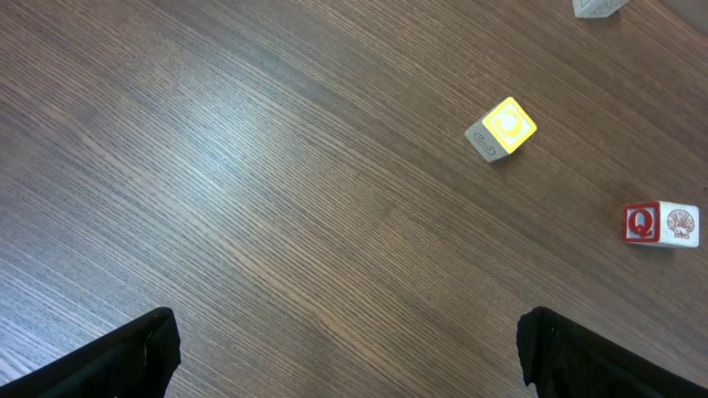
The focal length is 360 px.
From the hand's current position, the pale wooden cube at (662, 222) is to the right.
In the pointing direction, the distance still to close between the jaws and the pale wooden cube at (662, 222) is fifteen centimetres.
